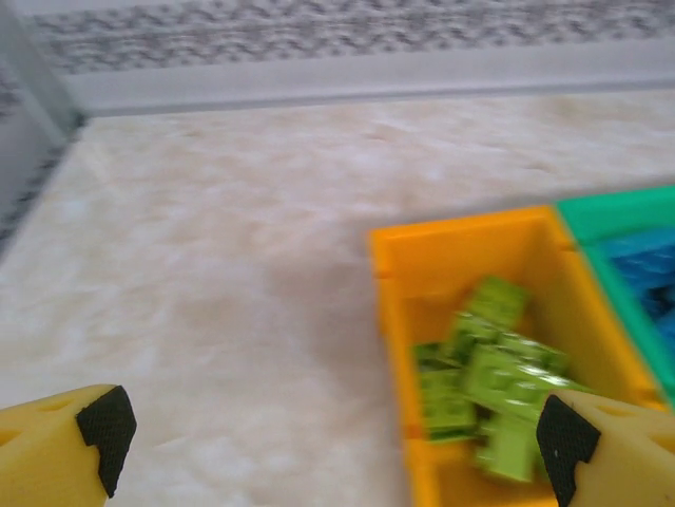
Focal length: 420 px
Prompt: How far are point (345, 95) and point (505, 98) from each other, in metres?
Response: Approx. 0.181 m.

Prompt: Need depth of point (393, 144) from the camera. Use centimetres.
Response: Approx. 43.0 cm.

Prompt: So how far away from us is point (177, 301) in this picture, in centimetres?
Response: Approx. 34.6 cm.

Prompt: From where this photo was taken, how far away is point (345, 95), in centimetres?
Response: Approx. 49.4 cm.

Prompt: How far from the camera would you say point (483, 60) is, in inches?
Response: Approx. 18.1 in.

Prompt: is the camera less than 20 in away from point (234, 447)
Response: Yes.

